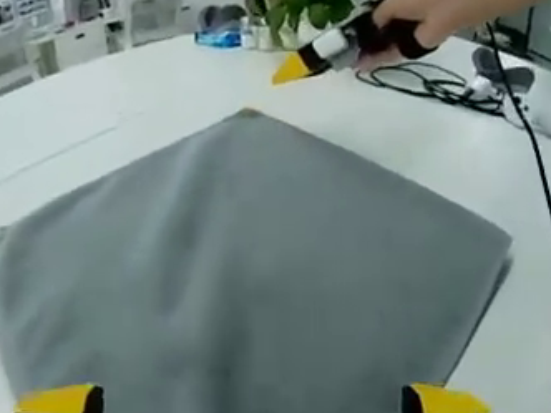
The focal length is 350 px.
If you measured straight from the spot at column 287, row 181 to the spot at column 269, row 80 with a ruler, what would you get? That's roughly 34.0 cm.
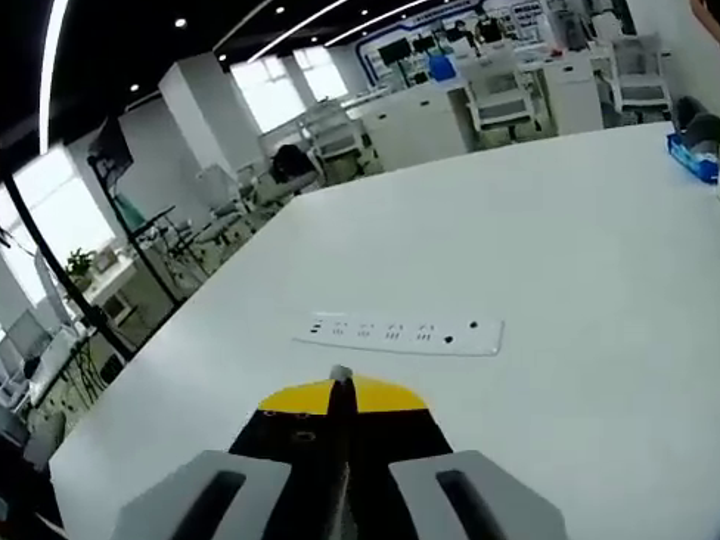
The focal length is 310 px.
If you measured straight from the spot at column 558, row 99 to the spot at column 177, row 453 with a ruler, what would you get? That's roughly 269.0 cm.
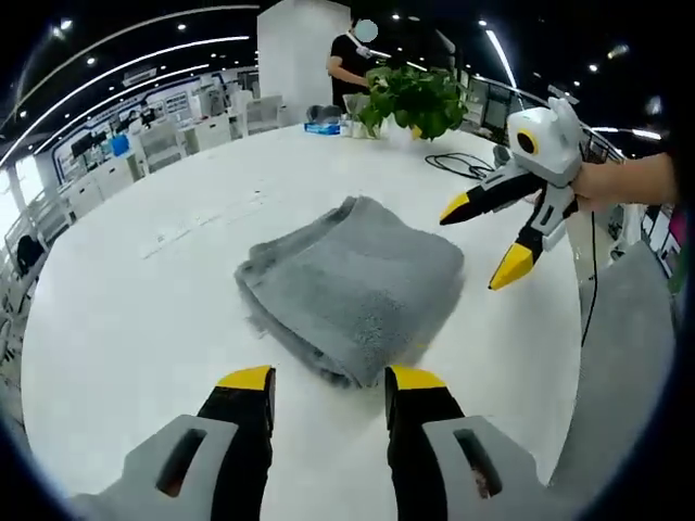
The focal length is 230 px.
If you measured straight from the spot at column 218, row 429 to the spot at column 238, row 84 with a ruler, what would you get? That's roughly 658.2 cm.
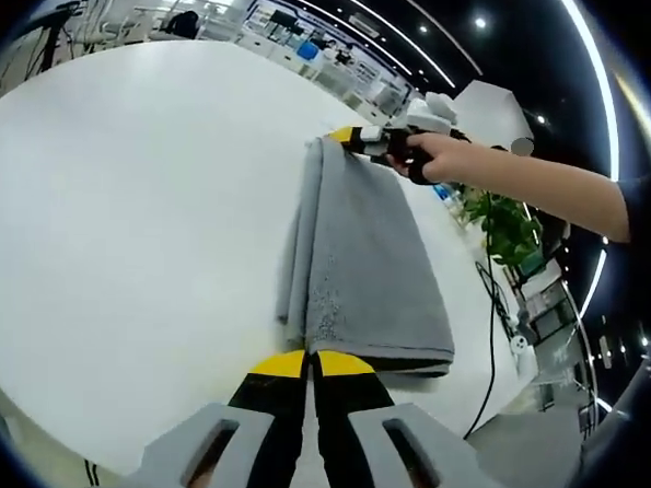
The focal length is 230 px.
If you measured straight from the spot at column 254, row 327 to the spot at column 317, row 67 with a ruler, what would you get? That's roughly 297.0 cm.
